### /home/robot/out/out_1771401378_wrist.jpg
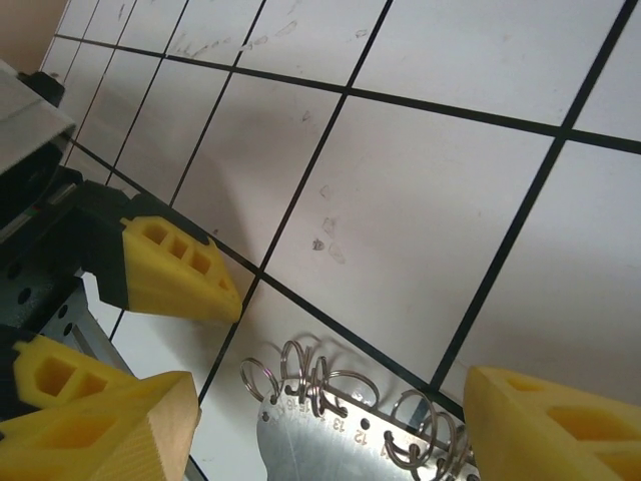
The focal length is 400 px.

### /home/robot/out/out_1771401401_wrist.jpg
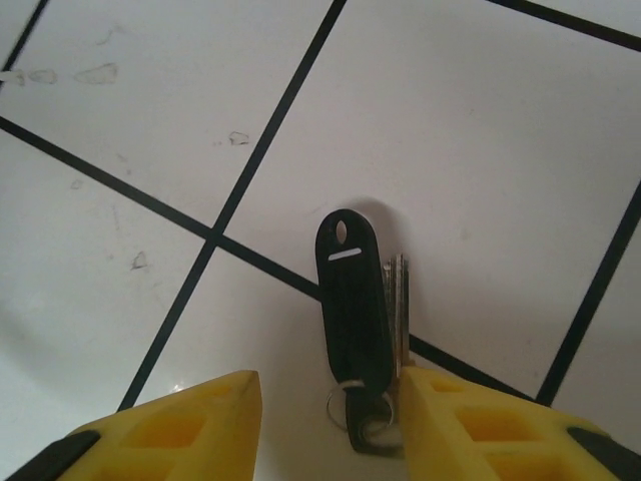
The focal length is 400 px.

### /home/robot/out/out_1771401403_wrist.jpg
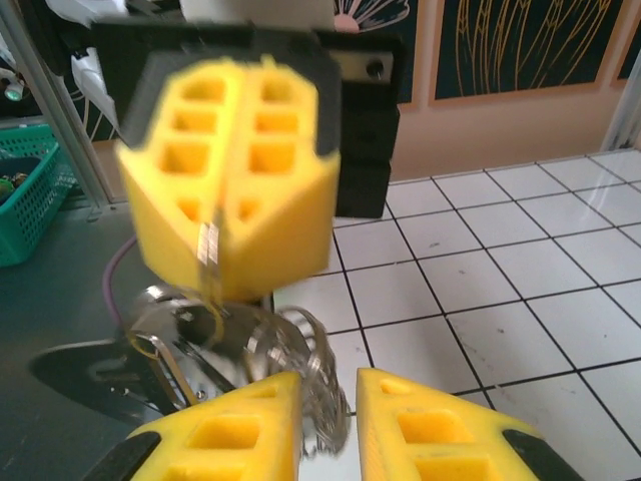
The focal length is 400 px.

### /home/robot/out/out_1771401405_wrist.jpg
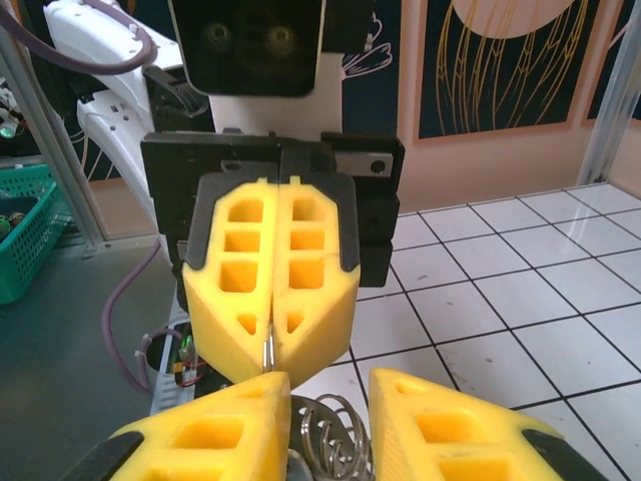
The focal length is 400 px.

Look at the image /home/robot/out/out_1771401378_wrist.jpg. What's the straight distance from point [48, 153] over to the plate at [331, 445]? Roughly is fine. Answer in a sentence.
Measured in 3D, the distance from point [48, 153] to the plate at [331, 445] is 14cm.
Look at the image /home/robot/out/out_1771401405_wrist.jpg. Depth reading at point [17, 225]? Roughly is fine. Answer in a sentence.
In camera coordinates, point [17, 225] has a depth of 58cm.
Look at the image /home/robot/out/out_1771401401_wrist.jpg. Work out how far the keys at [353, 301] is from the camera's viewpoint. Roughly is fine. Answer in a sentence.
The keys at [353, 301] are at a depth of 10cm.
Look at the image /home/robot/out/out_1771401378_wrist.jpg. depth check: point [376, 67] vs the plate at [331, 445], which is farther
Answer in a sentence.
Comparing point [376, 67] with the plate at [331, 445], the object at greater depth is point [376, 67].
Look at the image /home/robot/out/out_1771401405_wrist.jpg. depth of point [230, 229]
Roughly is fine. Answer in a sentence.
The depth of point [230, 229] is 12cm.
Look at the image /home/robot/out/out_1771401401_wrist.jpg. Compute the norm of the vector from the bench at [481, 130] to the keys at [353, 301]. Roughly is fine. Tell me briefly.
Straight-line distance, the bench at [481, 130] to the keys at [353, 301]: 6cm.
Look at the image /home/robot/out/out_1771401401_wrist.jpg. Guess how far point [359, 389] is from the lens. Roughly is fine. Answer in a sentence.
Relative to the camera, point [359, 389] sits at a depth of 10cm.
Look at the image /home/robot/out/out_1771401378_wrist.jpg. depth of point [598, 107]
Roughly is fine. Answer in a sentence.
The camera sees point [598, 107] at a depth of 13cm.
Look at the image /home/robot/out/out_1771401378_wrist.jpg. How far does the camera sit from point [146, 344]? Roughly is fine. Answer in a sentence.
The camera sees point [146, 344] at a depth of 24cm.
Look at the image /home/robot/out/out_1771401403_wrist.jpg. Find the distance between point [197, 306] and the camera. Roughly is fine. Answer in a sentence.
Point [197, 306] lies at roughly 10cm from the camera.
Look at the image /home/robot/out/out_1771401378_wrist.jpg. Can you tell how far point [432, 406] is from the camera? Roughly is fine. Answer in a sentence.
Point [432, 406] lies at roughly 14cm from the camera.
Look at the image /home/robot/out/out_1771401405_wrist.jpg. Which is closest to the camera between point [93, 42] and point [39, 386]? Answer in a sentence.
Between point [93, 42] and point [39, 386], the one more in the foreground is point [93, 42].
